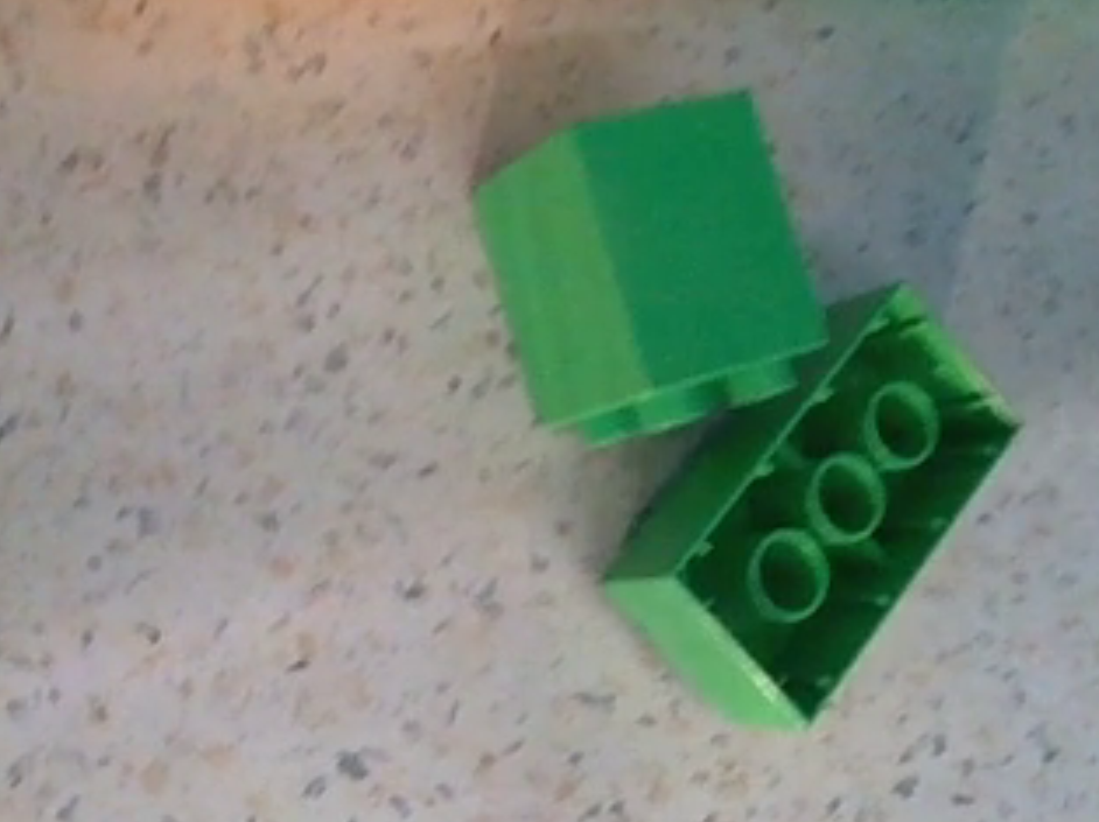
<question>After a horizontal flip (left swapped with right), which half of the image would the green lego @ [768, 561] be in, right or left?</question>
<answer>left</answer>
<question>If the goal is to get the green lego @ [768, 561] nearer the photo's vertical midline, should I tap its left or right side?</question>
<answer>right</answer>
